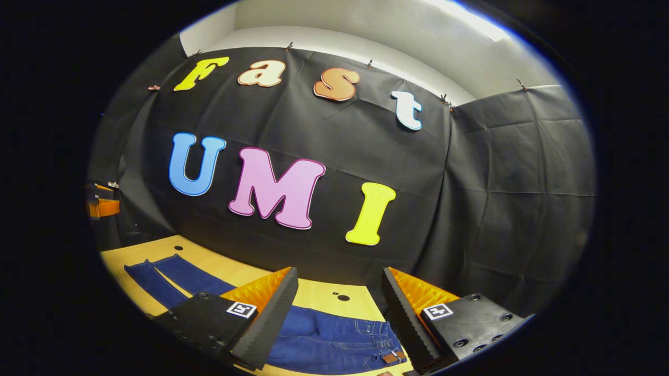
I'd like to know the distance between the surface at (289, 208) and the surface at (219, 265).
0.487 m
is the camera less than 0.3 m away from the surface at (258, 181)
no
please estimate depth for the surface at (369, 181)
0.677 m
What's the range from the camera to the surface at (289, 208)?
0.644 m
Range to the surface at (269, 192)?
0.633 m
At what distance from the camera does the surface at (217, 216) appear?
0.630 m
please estimate depth for the surface at (319, 71)
0.627 m
